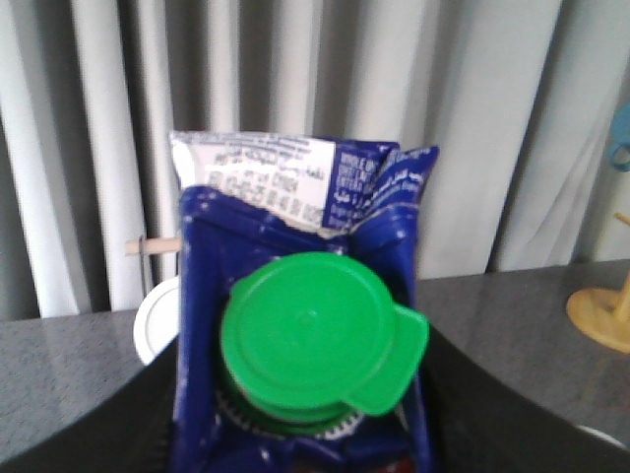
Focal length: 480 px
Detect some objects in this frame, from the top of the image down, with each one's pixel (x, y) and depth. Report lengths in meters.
- white curtain: [519, 100], 0.619 m
- wooden mug tree: [602, 314], 0.659 m
- white round lid: [157, 320], 0.412 m

